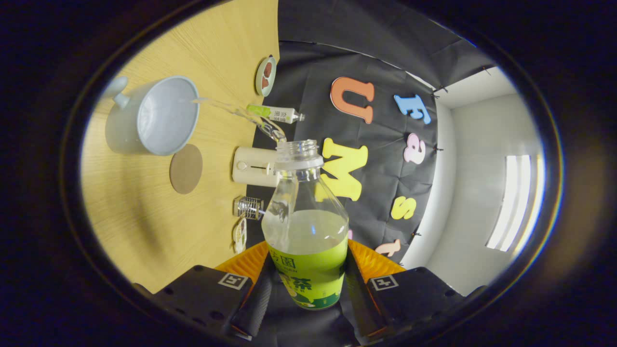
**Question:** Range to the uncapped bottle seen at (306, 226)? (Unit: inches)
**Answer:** 3.8 inches

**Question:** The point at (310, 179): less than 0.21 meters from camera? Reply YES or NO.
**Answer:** YES

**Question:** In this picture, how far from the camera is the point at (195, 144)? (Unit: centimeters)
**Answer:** 26.4 centimeters

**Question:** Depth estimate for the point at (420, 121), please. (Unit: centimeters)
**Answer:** 92.0 centimeters

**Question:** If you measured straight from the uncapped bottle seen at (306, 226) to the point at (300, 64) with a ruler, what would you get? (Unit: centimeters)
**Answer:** 92.6 centimeters

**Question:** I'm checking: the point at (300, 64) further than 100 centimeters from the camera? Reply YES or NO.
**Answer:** NO

